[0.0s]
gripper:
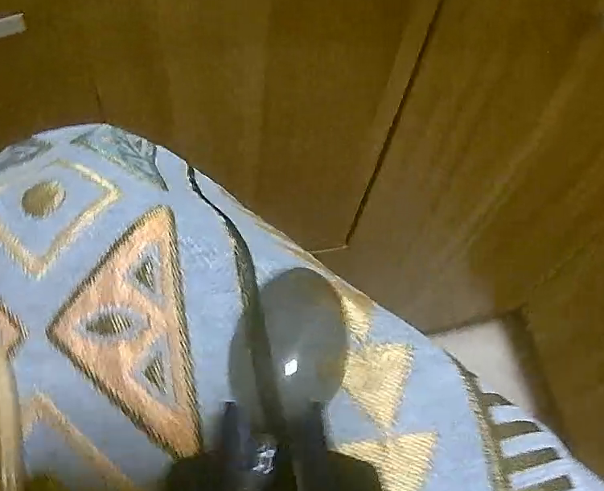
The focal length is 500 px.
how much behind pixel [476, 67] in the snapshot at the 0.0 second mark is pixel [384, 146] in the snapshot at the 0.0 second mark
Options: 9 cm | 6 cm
6 cm
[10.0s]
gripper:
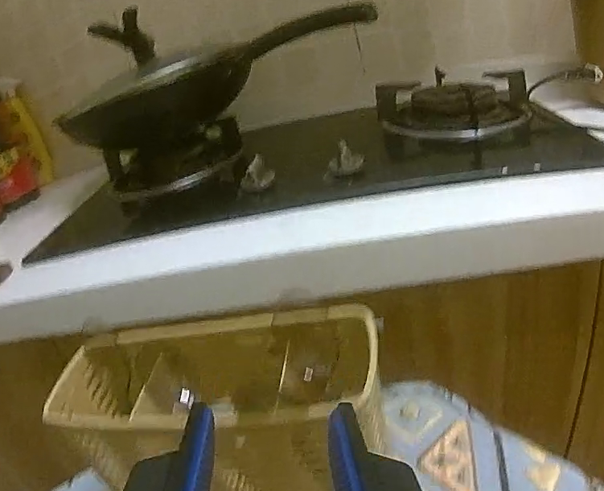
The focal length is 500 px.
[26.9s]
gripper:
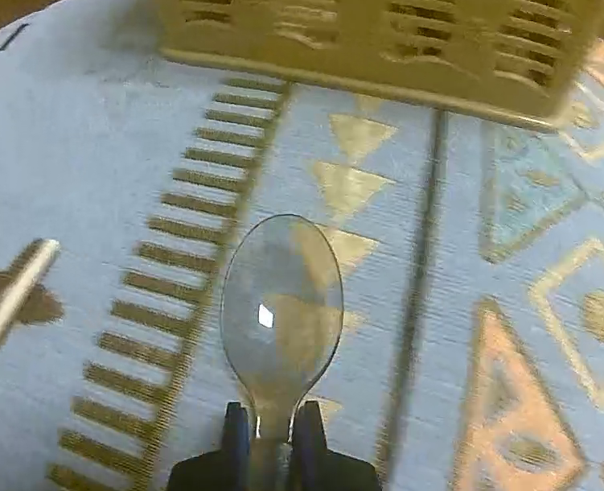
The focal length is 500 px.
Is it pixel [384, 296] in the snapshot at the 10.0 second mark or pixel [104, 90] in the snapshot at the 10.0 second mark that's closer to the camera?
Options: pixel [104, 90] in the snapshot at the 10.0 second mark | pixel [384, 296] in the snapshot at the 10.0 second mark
pixel [384, 296] in the snapshot at the 10.0 second mark
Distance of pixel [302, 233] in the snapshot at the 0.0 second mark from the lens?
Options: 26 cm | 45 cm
45 cm
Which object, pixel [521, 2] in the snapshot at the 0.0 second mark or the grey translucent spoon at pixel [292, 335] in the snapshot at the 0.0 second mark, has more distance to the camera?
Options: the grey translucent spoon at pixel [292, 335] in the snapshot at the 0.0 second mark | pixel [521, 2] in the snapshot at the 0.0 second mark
pixel [521, 2] in the snapshot at the 0.0 second mark
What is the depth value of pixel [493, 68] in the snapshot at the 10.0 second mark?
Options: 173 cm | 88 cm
88 cm
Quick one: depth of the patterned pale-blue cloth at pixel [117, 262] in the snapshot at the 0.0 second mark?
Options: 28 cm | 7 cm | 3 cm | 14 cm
14 cm
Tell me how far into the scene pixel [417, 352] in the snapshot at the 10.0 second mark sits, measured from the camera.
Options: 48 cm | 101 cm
48 cm
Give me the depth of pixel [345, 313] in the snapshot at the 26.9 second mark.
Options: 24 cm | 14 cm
14 cm
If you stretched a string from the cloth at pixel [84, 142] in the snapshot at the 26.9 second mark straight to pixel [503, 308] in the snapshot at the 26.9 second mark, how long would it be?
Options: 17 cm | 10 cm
17 cm
